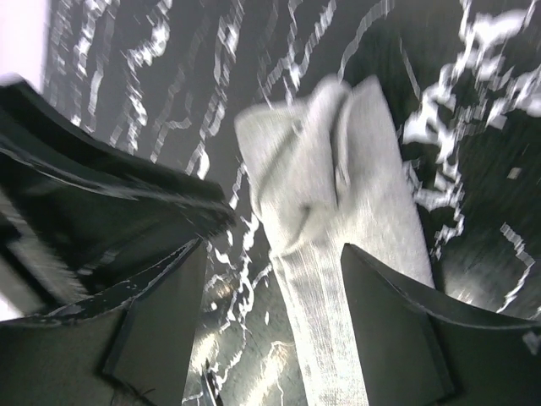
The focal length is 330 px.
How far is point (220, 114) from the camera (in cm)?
26.3
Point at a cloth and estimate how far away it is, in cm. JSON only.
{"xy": [322, 156], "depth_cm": 17.1}
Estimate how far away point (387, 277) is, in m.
0.099
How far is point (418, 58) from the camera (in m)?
0.174
